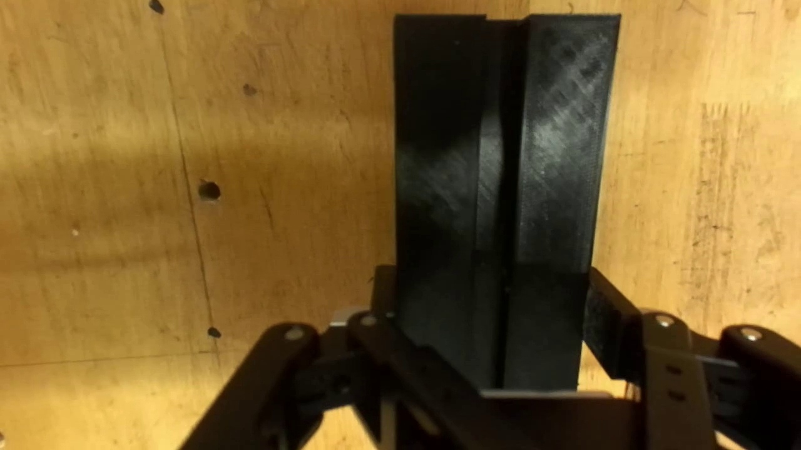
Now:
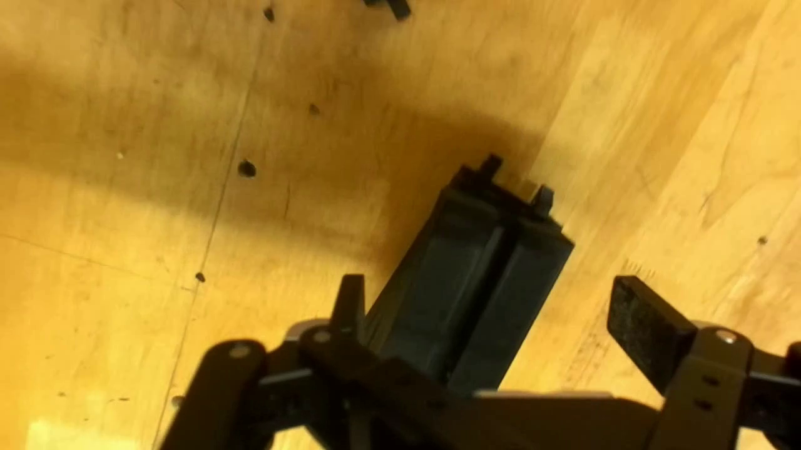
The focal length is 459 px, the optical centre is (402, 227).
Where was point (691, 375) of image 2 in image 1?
on the gripper
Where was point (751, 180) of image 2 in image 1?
out of view
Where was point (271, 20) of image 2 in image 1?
[161, 11]
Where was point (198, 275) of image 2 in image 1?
[210, 331]
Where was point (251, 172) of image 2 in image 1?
[215, 192]
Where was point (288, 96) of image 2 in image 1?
[215, 88]
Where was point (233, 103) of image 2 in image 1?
[162, 122]
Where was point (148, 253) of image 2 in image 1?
[150, 327]
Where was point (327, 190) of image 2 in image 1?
[304, 176]
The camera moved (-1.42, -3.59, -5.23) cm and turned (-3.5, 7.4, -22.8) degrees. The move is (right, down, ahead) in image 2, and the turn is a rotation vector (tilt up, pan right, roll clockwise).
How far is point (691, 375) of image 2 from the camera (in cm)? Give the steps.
Match in image 1: it moves with the camera, so can't triangulate
Estimated depth ≈ 9.3 cm
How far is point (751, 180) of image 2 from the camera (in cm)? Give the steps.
Match in image 1: out of view, so can't triangulate
Estimated depth ≈ 26.3 cm
